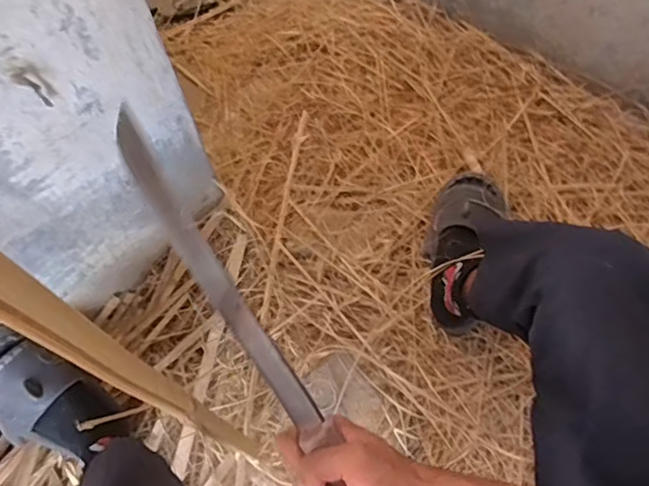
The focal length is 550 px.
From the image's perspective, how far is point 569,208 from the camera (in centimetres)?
100.1

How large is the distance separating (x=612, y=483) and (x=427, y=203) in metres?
0.650

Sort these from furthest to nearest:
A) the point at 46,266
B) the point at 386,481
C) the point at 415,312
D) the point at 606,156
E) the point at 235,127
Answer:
the point at 235,127 → the point at 606,156 → the point at 415,312 → the point at 46,266 → the point at 386,481

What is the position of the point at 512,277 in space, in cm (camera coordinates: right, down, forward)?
(20.6, 3.8, 59.4)

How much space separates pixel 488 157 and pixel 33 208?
0.795 meters

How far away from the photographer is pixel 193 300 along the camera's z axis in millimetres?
1015

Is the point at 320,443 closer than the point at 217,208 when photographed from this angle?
Yes

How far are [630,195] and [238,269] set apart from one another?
772 mm

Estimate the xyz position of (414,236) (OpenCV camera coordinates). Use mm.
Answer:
(169, -13, 1019)

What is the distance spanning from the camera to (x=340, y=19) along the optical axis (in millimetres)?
1262

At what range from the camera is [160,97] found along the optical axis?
2.670ft

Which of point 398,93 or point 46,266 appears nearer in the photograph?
point 46,266

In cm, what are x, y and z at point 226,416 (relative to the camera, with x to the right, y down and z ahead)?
(-16.7, 29.7, 95.5)

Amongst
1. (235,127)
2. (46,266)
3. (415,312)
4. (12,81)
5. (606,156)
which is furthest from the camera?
(235,127)

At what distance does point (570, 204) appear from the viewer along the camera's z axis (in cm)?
100.7

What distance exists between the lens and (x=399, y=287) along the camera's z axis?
0.998 meters

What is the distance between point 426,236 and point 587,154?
38.9 cm

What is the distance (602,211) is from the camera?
39.18 inches

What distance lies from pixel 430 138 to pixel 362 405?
554 millimetres

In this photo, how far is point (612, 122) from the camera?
1.133m

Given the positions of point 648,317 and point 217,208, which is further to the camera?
point 217,208

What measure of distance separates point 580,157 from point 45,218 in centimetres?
96.6

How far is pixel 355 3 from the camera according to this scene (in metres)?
1.265
